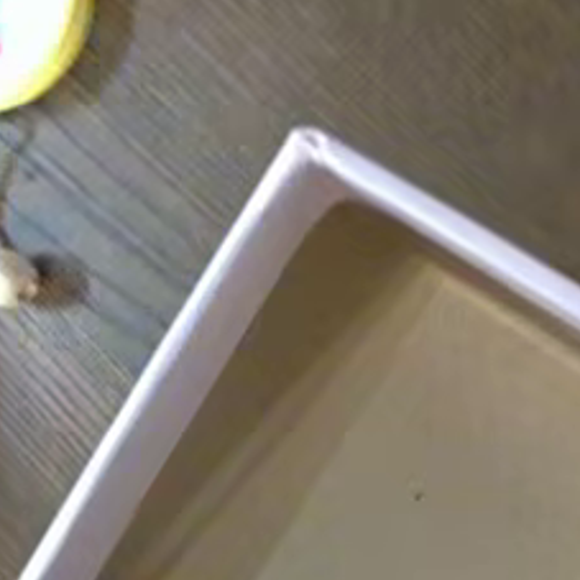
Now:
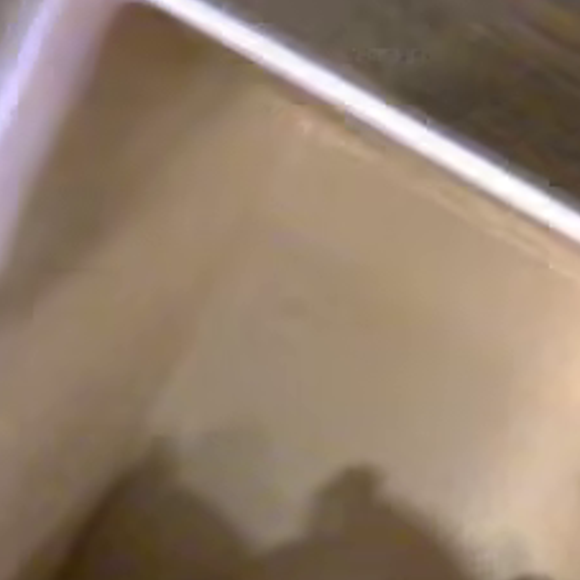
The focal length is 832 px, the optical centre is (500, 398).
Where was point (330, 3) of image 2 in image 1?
out of view
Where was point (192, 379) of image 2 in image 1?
out of view
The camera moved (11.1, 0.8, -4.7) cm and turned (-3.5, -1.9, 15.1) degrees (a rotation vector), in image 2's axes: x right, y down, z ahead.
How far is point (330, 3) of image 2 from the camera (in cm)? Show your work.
Same point in image 1: out of view, so can't triangulate
Estimated depth ≈ 20.8 cm
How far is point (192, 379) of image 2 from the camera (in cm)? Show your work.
Same point in image 1: out of view, so can't triangulate
Estimated depth ≈ 22.1 cm
